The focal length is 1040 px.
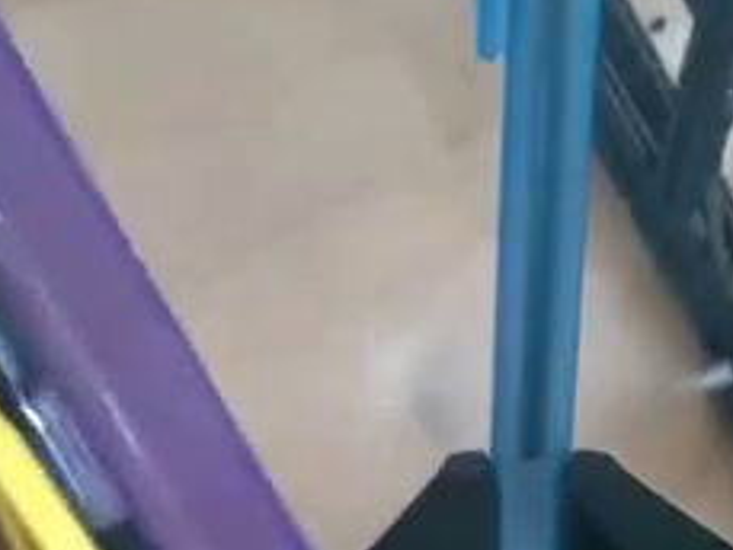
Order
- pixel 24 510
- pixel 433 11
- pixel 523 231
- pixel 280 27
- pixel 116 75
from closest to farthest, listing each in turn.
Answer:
pixel 523 231, pixel 24 510, pixel 116 75, pixel 280 27, pixel 433 11

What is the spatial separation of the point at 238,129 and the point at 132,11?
1.88 inches

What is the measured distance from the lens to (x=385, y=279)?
1.191 feet

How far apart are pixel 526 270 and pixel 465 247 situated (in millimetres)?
308

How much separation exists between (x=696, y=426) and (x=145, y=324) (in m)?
0.28

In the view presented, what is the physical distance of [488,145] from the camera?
0.44 meters

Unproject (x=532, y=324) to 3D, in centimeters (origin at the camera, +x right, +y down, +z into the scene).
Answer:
(1.5, 0.4, 9.1)

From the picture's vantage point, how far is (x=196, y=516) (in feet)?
0.86

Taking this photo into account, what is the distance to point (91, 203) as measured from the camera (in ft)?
0.89

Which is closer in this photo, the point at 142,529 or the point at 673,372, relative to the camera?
the point at 142,529

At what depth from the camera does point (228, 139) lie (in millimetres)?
342

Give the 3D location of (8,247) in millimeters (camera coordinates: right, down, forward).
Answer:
(-87, -6, 260)

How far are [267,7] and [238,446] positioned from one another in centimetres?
17.1

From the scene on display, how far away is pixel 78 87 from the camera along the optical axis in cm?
31.0

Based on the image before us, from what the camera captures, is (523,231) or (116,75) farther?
(116,75)

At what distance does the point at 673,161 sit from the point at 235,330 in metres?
0.27

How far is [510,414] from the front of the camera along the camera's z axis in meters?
0.09

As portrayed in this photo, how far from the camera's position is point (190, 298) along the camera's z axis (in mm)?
306

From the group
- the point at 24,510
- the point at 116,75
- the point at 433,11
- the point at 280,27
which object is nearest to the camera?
the point at 24,510

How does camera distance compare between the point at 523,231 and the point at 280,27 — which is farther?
the point at 280,27

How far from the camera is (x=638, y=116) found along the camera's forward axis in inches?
19.71

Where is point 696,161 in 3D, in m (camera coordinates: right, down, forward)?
(0.159, -0.054, 0.499)
